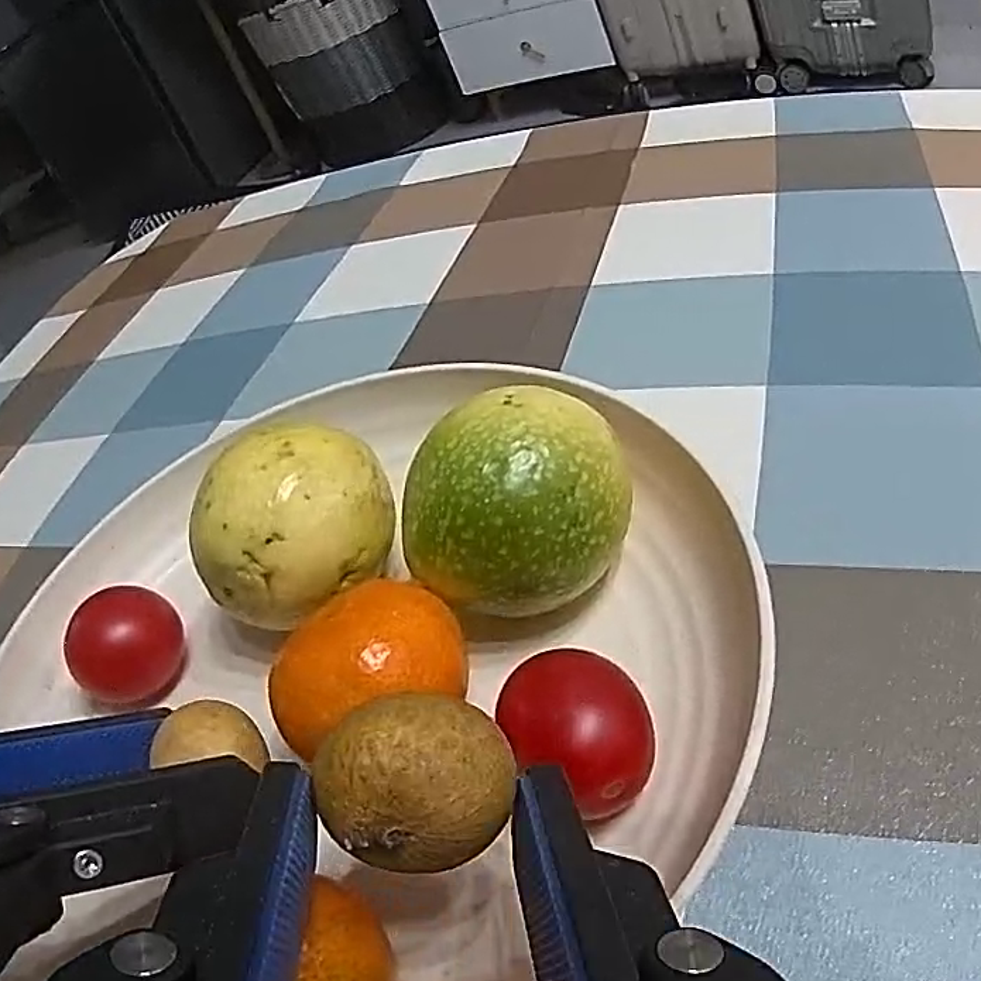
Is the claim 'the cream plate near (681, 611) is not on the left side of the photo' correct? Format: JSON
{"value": "yes"}

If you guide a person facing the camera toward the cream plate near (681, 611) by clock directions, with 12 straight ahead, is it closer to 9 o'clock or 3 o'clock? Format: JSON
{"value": "9 o'clock"}

